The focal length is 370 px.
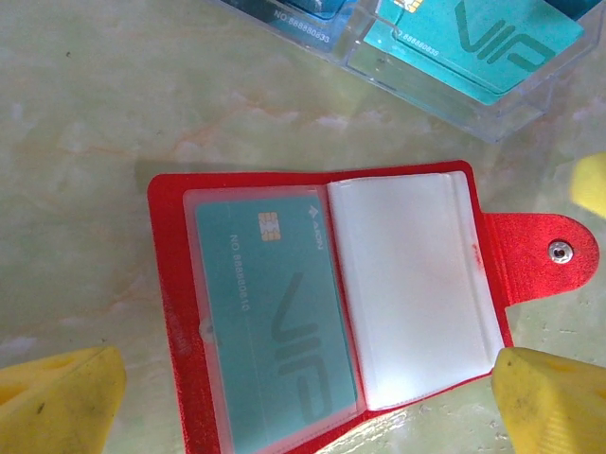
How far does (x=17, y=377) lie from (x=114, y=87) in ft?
0.37

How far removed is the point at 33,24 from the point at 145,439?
6.23 inches

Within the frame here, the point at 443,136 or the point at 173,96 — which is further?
the point at 443,136

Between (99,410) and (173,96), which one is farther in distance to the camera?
(173,96)

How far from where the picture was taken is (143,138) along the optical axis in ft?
0.48

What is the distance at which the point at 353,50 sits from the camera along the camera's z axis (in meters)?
0.18

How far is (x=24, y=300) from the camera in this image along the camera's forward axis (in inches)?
4.89

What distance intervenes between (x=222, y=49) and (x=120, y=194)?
0.254 feet

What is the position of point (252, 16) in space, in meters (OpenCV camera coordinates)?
(-0.023, -0.096, 0.169)

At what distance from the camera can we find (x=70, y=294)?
12.9 centimetres

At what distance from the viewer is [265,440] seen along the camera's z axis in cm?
12.6

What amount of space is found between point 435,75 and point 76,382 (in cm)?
20.3

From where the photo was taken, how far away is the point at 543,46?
0.562 ft

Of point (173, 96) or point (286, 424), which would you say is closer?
point (286, 424)

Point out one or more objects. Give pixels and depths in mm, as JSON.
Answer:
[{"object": "card holder", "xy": [407, 284], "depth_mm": 165}]

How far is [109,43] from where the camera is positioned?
0.482 ft

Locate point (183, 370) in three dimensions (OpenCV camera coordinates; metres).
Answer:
(-0.039, 0.046, 0.119)

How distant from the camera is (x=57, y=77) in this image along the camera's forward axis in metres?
0.14
